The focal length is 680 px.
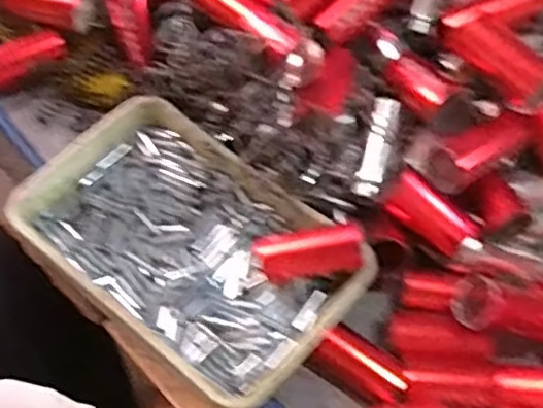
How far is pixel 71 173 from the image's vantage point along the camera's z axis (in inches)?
17.52

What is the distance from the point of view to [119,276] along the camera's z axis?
43.5 centimetres

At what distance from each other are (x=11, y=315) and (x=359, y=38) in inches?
15.74

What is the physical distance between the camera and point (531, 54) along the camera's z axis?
19.02 inches

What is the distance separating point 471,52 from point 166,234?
0.762 feet

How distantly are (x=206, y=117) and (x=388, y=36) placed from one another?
0.467ft

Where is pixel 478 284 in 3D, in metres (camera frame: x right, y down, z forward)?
(0.121, 0.049, 0.417)

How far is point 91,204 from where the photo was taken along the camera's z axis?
1.497ft

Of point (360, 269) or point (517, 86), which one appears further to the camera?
point (517, 86)

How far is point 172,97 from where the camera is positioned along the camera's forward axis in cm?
49.0

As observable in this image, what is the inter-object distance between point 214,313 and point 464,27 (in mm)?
247

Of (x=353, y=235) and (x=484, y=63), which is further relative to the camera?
(x=484, y=63)

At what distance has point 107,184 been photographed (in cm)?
46.1

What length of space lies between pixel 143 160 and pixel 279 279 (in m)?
0.130

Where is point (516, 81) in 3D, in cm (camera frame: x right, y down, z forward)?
(15.8, -7.8, 48.1)

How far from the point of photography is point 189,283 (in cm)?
43.5

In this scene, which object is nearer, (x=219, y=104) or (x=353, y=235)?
(x=353, y=235)

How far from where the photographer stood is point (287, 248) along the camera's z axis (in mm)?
419

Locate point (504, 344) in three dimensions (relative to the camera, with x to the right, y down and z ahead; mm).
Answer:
(143, 88, 435)

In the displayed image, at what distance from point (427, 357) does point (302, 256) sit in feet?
0.316

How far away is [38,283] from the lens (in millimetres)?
624
